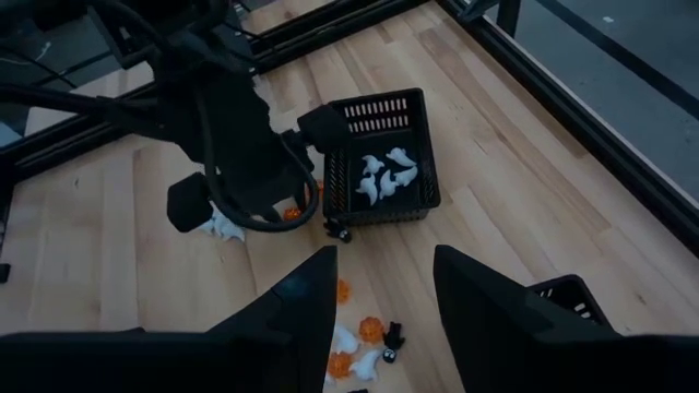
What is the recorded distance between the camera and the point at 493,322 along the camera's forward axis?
0.228 feet

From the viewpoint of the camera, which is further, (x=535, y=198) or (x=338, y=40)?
(x=338, y=40)

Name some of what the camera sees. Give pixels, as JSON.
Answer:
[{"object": "black mesh basket", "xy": [421, 131]}]

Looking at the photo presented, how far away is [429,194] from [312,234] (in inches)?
5.37

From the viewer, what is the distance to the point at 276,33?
0.569 m

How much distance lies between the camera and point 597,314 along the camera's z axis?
0.257 m

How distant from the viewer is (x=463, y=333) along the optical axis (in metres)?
0.084

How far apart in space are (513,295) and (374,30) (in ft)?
1.852

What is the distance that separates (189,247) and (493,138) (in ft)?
1.249

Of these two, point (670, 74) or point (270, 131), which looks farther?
point (670, 74)

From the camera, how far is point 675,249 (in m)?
0.317

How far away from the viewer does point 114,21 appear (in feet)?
0.755

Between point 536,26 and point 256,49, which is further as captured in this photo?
point 536,26

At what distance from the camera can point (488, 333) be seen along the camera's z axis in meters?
0.072

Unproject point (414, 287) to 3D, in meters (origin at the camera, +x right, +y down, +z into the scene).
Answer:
(0.059, 0.088, 0.346)

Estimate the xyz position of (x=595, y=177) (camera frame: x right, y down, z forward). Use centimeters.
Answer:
(25.0, -2.1, 36.5)

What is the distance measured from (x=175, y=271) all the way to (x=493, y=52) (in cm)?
48.8

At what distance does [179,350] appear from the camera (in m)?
0.035
